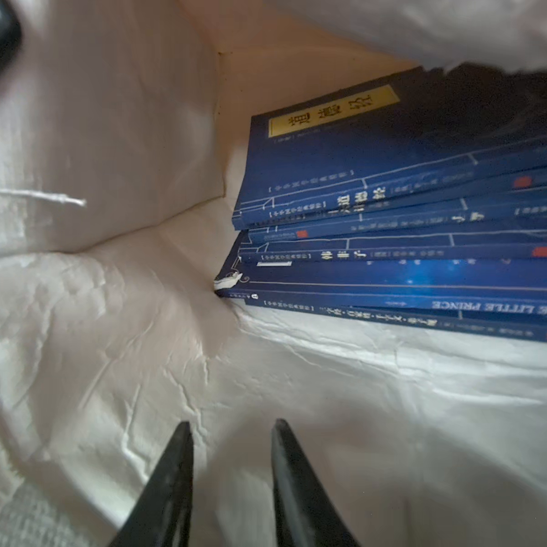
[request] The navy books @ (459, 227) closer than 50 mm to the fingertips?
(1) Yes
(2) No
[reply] 2
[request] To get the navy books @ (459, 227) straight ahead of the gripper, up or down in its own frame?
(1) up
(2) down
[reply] 1
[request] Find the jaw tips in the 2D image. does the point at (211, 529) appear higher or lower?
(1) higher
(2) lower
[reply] 2
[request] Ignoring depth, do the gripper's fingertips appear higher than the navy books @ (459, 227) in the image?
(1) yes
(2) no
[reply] 2
